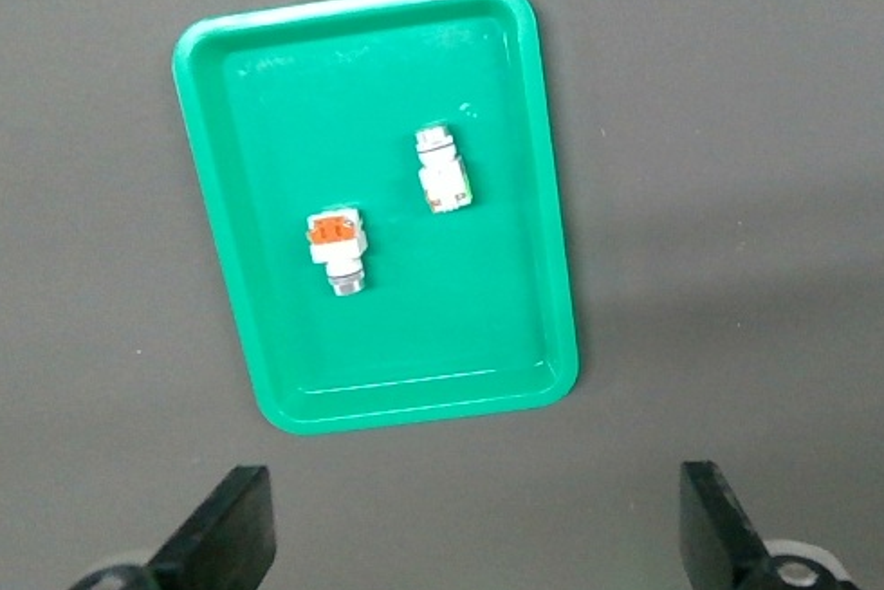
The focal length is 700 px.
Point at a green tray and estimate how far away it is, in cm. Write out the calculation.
Position in the image: (307, 98)
Edges: (213, 234), (554, 186)
Apparent size = sqrt((554 - 213)^2 + (234 - 186)^2) = 344 px
True size ≈ 26.1 cm
Distance from the camera = focal length * true size / apparent size = 700 * 26.1 / 344 = 53.1 cm
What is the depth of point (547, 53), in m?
0.52
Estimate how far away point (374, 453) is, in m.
0.61
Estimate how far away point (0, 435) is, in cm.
60.5
